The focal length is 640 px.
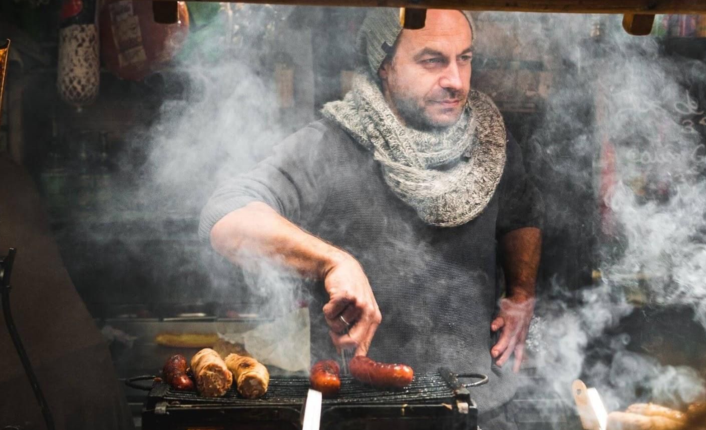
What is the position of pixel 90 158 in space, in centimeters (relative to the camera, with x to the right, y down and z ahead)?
(-154, -33, 376)

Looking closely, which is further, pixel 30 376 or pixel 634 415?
pixel 30 376

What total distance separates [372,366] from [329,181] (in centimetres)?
127

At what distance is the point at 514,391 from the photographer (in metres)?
4.19

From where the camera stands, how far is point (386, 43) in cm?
386

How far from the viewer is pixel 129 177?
3.80m

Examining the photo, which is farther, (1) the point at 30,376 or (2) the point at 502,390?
(2) the point at 502,390

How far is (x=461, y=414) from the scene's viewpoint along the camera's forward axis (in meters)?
2.79

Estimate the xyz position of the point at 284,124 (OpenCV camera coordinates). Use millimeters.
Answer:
(-421, -552, 3903)

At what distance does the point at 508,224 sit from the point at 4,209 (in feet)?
10.1

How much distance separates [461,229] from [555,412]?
1396 millimetres

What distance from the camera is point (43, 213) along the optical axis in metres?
3.76

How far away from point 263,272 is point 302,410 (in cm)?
132

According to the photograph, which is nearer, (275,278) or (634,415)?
(634,415)

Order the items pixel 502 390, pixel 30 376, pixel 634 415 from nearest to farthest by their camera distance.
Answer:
pixel 634 415
pixel 30 376
pixel 502 390

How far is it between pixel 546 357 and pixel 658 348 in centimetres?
77

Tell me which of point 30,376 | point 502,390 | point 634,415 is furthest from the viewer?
point 502,390

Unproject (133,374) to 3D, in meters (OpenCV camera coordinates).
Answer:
(-1.34, 0.97, 3.91)

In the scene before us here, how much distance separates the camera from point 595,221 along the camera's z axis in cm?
417

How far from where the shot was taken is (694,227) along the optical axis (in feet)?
14.2

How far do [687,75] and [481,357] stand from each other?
2.28 meters

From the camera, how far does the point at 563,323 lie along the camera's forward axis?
13.9 feet

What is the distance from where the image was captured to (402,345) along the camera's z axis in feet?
13.1
